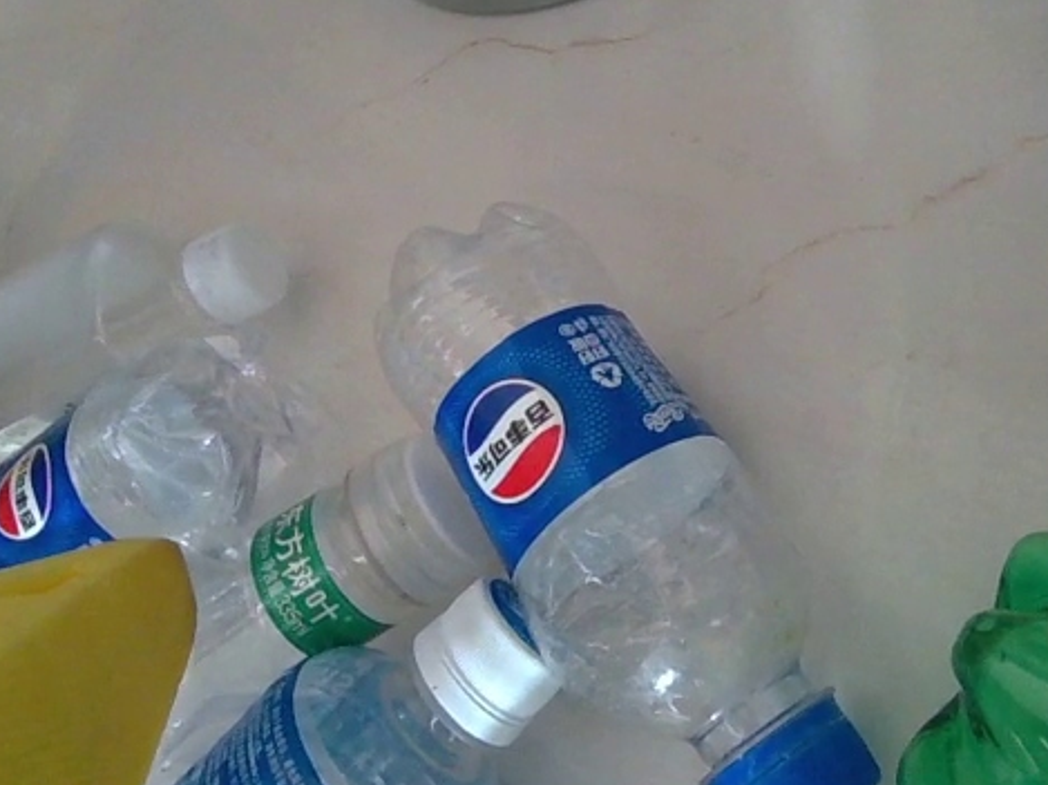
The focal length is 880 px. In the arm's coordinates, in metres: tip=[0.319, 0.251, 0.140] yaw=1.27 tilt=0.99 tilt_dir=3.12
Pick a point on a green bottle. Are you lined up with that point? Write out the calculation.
Green bottle: pixel (1006, 748)
Spot straight below the gripper: (817, 647)
Offset right in the image ≈ 0.034 m
Offset up in the image ≈ -0.018 m
Image right, in the arm's axes = (cos(yaw), sin(yaw)) = (cos(1.27), sin(1.27)) = (0.296, 0.955)
Image up, in the arm's axes = (-sin(yaw), cos(yaw)) = (-0.955, 0.296)
Move = offset right · image right + offset up · image up = 0.034 · (0.296, 0.955) + (-0.018) · (-0.955, 0.296) = (0.027, 0.027) m
Goal = tip + move = (0.319, 0.251) + (0.027, 0.027) = (0.346, 0.278) m
Length of the move = √(0.027² + 0.027²) = 0.038 m
Lined up (within 0.02 m)? 0.038 ≥ 0.02, so no
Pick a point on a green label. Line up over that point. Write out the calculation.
Green label: pixel (300, 596)
Spot straight below the gripper: (817, 647)
Offset right in the image ≈ -0.118 m
Offset up in the image ≈ 0.013 m
Image right, in the arm's axes = (cos(yaw), sin(yaw)) = (cos(1.27), sin(1.27)) = (0.296, 0.955)
Image up, in the arm's axes = (-sin(yaw), cos(yaw)) = (-0.955, 0.296)
Move = offset right · image right + offset up · image up = -0.118 · (0.296, 0.955) + 0.013 · (-0.955, 0.296) = (-0.047, -0.109) m
Goal = tip + move = (0.319, 0.251) + (-0.047, -0.109) = (0.272, 0.142) m
Length of the move = √((-0.047)² + (-0.109)²) = 0.119 m
Lined up before moving (within 0.02 m)? 0.119 ≥ 0.02, so no
